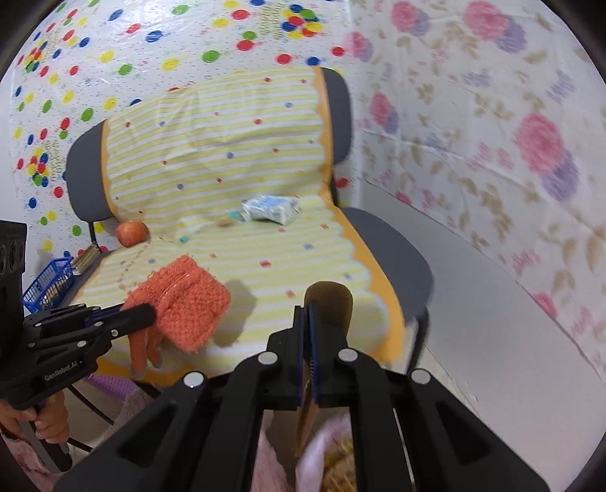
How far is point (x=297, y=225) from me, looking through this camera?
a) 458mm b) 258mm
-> a
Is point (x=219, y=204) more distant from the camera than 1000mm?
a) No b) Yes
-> a
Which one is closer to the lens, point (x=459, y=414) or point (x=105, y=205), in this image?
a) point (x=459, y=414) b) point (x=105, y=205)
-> a
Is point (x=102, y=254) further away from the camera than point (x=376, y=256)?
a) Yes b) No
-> a
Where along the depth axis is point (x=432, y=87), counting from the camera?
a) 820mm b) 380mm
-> b
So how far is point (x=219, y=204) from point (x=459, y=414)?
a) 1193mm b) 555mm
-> b
